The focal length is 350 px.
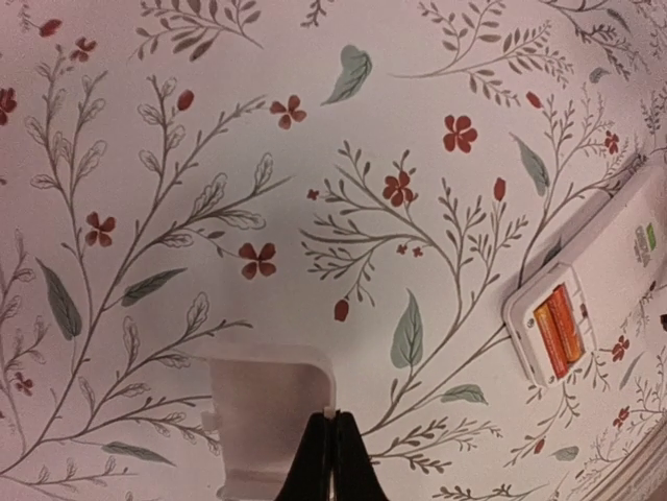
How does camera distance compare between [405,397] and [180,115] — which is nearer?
[180,115]

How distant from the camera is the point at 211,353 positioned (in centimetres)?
12.5

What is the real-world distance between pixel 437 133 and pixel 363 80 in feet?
0.116

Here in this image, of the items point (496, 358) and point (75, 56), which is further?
point (496, 358)

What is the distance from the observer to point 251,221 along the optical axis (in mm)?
123

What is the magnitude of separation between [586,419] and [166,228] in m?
0.248

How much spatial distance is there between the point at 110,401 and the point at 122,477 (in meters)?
0.044

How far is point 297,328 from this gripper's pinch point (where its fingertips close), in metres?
0.044

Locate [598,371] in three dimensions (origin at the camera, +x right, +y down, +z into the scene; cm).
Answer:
(15.8, 7.4, 15.9)

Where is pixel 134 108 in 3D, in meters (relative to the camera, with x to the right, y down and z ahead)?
(-0.073, -0.051, 0.113)

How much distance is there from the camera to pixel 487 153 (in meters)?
0.135

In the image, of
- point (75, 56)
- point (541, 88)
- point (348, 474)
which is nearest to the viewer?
point (348, 474)

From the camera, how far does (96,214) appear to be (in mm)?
114

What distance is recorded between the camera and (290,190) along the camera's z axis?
0.125 metres

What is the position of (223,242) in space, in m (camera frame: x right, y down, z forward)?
(-0.038, -0.001, 0.122)

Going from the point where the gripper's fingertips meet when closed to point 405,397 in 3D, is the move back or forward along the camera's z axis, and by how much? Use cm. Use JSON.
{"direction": "forward", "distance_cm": 4.6}

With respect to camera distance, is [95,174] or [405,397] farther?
[405,397]

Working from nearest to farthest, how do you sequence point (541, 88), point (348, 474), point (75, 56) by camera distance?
point (348, 474), point (75, 56), point (541, 88)

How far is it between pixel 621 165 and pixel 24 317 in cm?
30.6

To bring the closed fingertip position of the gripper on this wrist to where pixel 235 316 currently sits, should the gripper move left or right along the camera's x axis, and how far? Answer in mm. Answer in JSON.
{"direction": "left", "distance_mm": 35}

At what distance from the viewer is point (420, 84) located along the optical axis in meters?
0.129

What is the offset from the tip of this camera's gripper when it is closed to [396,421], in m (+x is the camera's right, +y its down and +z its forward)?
(0.028, 0.023, 0.047)

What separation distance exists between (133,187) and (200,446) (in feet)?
0.353

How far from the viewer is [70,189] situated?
0.364 ft

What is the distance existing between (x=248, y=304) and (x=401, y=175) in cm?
7.4

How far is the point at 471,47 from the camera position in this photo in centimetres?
13.1

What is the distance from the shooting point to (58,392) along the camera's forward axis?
11.5 centimetres
